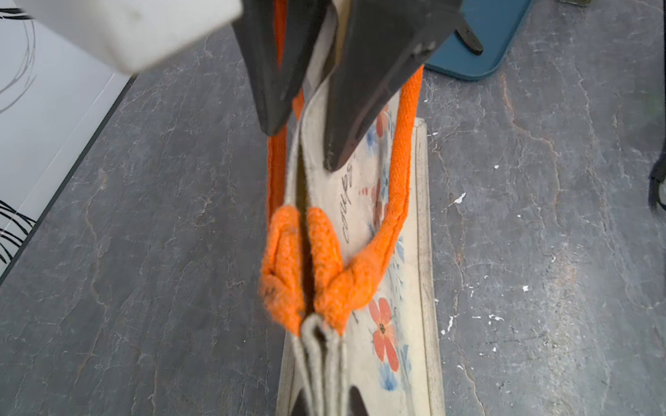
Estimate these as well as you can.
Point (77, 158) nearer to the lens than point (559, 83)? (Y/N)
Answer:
N
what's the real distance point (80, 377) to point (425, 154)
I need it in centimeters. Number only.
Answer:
44.6
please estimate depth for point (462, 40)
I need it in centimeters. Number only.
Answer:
43.4
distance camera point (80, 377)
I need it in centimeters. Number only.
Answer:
33.8
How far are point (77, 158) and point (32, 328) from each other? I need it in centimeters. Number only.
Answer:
24.0
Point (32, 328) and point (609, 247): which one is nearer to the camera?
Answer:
point (609, 247)
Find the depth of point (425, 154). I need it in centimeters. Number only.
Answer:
37.9
